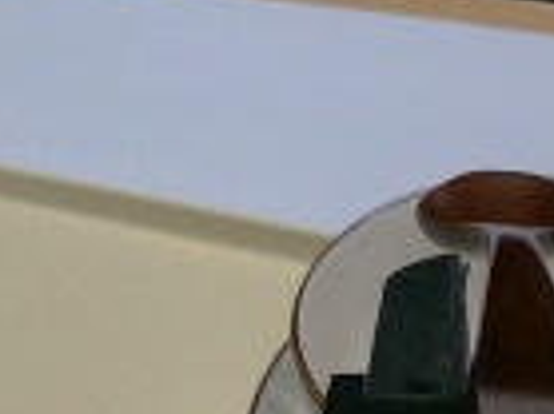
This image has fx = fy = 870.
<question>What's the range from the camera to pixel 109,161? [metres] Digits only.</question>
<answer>0.407</answer>
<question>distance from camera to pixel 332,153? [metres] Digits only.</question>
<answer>0.391</answer>
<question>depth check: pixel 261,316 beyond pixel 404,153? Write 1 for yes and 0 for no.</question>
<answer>0</answer>
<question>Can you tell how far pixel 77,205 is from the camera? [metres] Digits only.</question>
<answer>0.382</answer>
